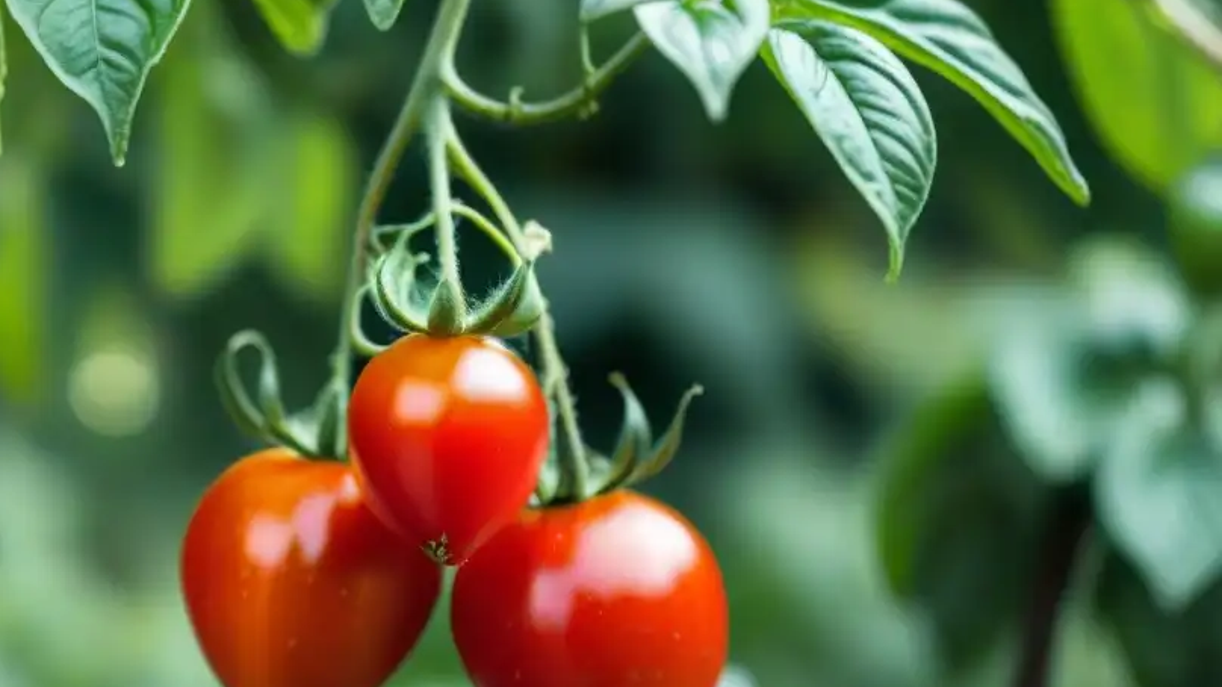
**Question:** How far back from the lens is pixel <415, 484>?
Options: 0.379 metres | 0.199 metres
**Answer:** 0.379 metres

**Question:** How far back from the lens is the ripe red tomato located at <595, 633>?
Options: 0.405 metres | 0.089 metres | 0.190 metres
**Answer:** 0.405 metres

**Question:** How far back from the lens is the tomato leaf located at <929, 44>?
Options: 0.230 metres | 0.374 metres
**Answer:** 0.374 metres

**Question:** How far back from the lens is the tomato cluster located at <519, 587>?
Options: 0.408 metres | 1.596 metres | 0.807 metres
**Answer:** 0.408 metres

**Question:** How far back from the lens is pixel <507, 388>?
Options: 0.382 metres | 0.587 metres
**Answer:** 0.382 metres

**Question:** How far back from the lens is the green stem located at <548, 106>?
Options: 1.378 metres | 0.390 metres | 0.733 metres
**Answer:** 0.390 metres

